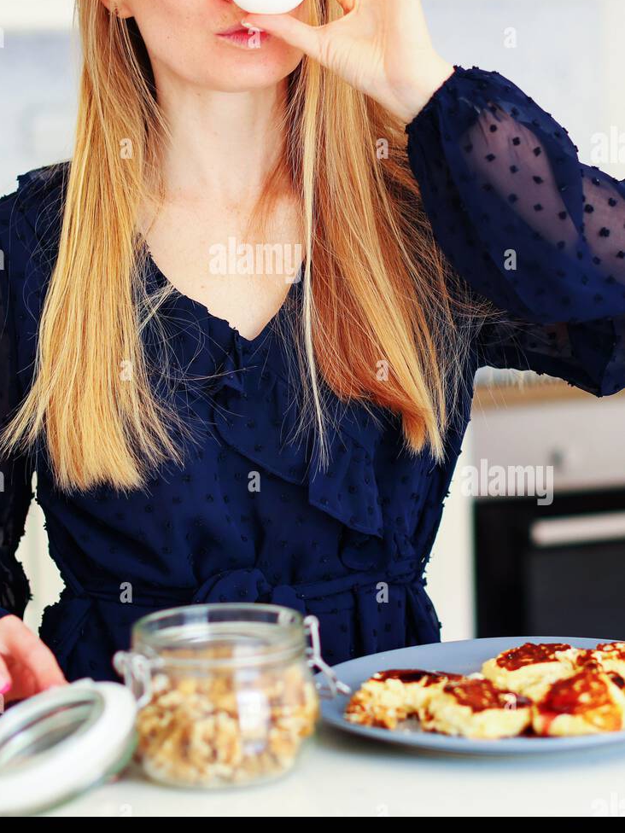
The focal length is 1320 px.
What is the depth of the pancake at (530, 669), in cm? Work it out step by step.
Endpoints: (498, 688), (572, 646)
Physical size ~ 5.1 cm
Size in pixels = sqrt((572 - 498)**2 + (688 - 646)**2) = 85 px
Distance = focal length * physical size / size in pixels = 1320 * 5.1 / 85 = 79.2 cm
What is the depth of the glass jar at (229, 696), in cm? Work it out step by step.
Endpoints: (124, 684), (345, 685)
Physical size ~ 11.3 cm
Size in pixels = sqrt((345 - 124)**2 + (685 - 684)**2) = 221 px
Distance = focal length * physical size / size in pixels = 1320 * 11.3 / 221 = 67.5 cm
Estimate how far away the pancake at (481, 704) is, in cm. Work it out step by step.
Endpoints: (421, 703), (531, 720)
Physical size ~ 6.2 cm
Size in pixels = sqrt((531 - 421)**2 + (720 - 703)**2) = 111 px
Distance = focal length * physical size / size in pixels = 1320 * 6.2 / 111 = 73.7 cm
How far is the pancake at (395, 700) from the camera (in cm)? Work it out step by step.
Endpoints: (345, 718), (460, 678)
Physical size ~ 7.0 cm
Size in pixels = sqrt((460 - 345)**2 + (718 - 678)**2) = 122 px
Distance = focal length * physical size / size in pixels = 1320 * 7.0 / 122 = 75.7 cm
